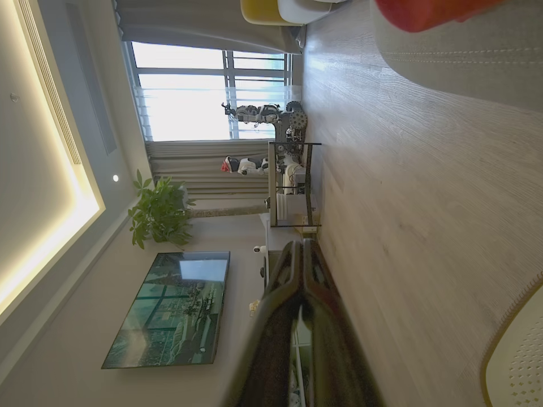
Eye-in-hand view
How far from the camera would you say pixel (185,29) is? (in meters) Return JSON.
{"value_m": 3.08}

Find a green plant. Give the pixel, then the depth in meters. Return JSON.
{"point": [160, 210], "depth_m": 3.46}

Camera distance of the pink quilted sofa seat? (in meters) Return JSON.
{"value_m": null}

